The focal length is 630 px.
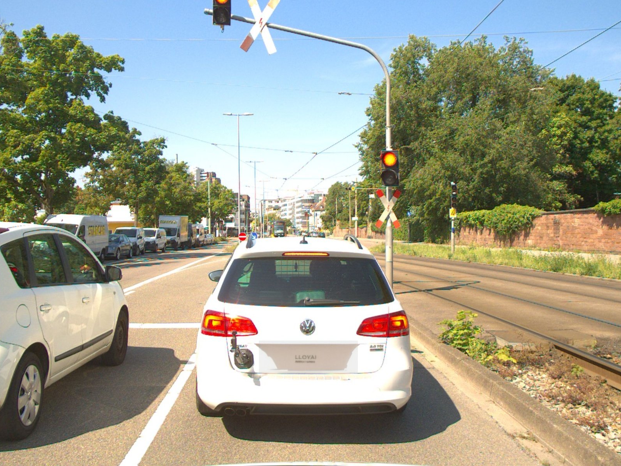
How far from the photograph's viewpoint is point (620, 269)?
656 inches

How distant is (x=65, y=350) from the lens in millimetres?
5192

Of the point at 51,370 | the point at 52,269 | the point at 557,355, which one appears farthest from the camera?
the point at 557,355

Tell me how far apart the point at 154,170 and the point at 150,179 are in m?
0.82

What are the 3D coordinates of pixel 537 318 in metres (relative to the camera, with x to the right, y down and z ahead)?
(3.49, 1.25, 9.75)

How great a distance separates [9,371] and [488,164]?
49.6 m

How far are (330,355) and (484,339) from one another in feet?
12.0

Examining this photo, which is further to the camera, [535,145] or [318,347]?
[535,145]

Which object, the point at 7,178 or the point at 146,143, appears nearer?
the point at 7,178

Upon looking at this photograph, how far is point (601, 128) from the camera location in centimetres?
7851

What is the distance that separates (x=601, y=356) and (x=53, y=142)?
28.3m

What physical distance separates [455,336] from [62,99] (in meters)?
31.2

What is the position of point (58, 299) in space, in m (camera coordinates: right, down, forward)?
(-2.09, 0.53, 5.14)

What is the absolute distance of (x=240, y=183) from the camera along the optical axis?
48.8 m

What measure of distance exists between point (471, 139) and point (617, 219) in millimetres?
23592

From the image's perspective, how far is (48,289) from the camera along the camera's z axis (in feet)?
16.5

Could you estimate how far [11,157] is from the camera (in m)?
30.6

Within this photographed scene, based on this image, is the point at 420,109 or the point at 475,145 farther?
the point at 420,109

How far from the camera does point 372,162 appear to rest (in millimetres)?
59236

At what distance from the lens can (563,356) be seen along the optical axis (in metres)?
7.61

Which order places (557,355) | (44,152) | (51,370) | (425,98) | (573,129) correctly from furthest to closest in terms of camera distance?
1. (573,129)
2. (425,98)
3. (44,152)
4. (557,355)
5. (51,370)

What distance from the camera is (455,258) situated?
2847 centimetres

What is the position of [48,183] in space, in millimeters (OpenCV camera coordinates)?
(-14209, -2572, 33589)
